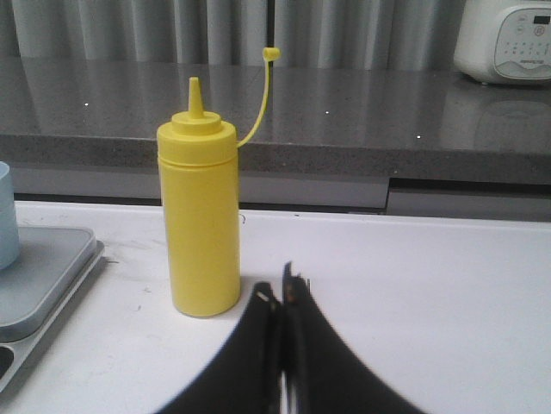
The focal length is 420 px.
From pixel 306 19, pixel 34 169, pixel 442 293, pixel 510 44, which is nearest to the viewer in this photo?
pixel 442 293

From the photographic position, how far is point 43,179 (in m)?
0.578

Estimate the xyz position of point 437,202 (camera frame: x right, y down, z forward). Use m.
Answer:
(0.216, 0.007, 0.557)

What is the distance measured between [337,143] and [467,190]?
7.08 inches

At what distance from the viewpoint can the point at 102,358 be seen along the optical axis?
1.104ft

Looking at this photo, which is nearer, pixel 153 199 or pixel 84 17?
pixel 153 199

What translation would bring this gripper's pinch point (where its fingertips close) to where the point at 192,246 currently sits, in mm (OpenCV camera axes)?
(-68, 8, 228)

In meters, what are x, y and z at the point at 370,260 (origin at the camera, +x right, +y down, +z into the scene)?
(0.108, 0.069, 0.469)

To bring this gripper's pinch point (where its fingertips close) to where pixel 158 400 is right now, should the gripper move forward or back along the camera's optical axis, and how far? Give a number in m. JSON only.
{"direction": "forward", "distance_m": 0.187}

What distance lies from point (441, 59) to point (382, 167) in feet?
2.264

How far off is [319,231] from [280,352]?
0.438 m

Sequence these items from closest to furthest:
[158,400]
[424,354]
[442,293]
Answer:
[158,400]
[424,354]
[442,293]

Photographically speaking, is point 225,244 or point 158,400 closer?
point 158,400

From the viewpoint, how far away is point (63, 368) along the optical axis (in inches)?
12.86

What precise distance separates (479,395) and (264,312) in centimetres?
29.0

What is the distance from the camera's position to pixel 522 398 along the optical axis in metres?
0.307

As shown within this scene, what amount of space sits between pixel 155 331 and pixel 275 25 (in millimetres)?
884

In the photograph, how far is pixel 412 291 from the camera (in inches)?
16.51

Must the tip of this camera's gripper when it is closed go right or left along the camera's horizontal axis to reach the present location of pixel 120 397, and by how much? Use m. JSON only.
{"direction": "left", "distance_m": 0.112}

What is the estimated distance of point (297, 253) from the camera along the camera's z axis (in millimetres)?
480

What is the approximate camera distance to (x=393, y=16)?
3.424ft

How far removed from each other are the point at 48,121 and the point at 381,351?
0.524 m

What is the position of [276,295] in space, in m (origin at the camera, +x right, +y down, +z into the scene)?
(0.001, 0.023, 0.101)

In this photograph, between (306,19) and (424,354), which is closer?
(424,354)

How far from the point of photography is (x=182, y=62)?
1.096 metres

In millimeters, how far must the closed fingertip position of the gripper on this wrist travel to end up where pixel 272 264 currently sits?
344

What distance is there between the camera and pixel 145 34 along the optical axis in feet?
3.533
